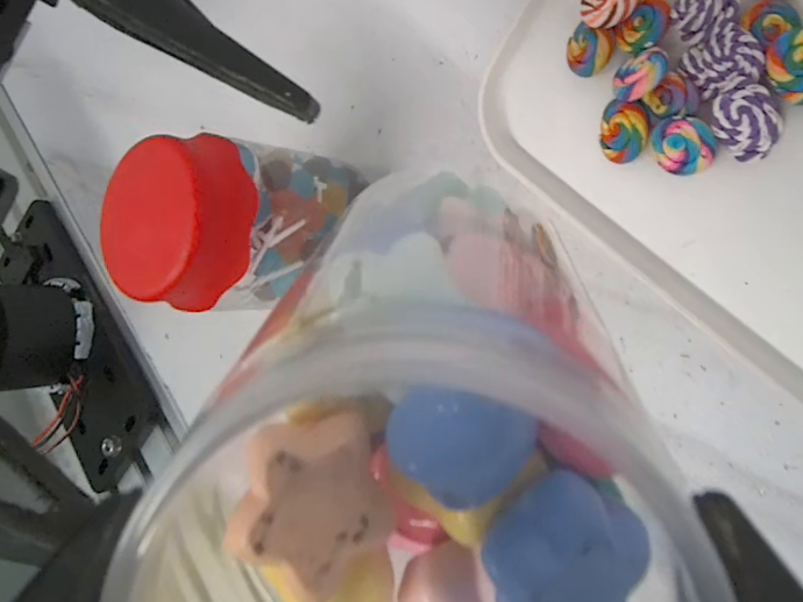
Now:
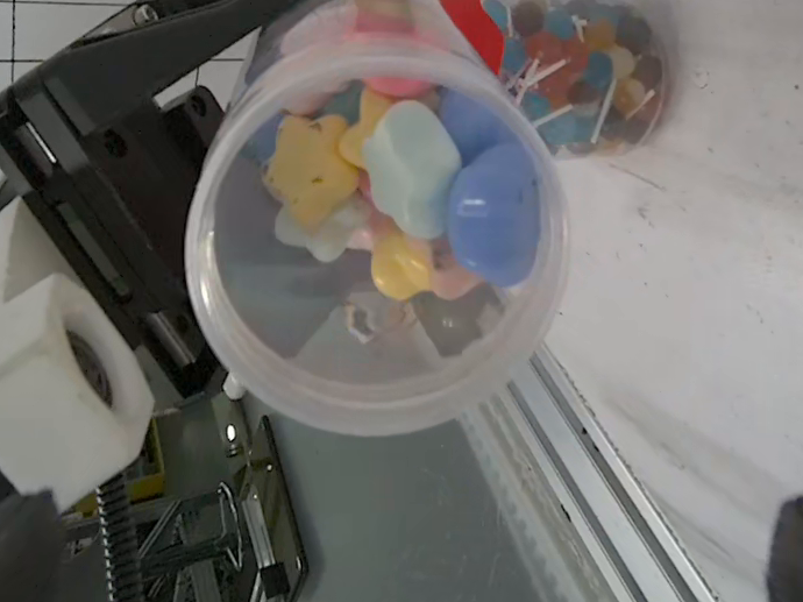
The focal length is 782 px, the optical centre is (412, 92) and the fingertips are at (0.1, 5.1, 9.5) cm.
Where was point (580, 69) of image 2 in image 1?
[315, 229]
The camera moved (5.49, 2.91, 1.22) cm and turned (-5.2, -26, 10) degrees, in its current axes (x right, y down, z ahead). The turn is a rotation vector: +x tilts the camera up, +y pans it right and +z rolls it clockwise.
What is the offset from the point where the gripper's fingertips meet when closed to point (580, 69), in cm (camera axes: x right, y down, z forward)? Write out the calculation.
Match in image 1: (315, 229)
Lens distortion: small
With the camera's turn undone = (315, 229) rotated by (5.2, 26, -10) degrees = (698, 144)
Shift in x = 698 - 580 = 118 px
Pixels from centre = 698 - 412 = 286 px
Depth = (focal length * move right - pixels from centre * move ahead) / shift = (782 * 5.49 - 286 * 1.22) / 118 = (4293.18 - 348.92) / 118 = 3944.26 / 118 = 33.4 cm
Right of the camera = (x - centre x) * depth / focal length = (580 - 412) * 33.4 / 782 = 7.2 cm
Down from the camera = (y - centre y) * depth / focal length = (69 - 92) * 33.4 / 782 = -1.0 cm
From the fingertips = (right, down, depth) - fingertips = (7.2, -1.0, 33.4) - (0.1, 5.1, 9.5) = (7.1, -6.1, 23.9) cm
Is that point where the fingertips would close? no
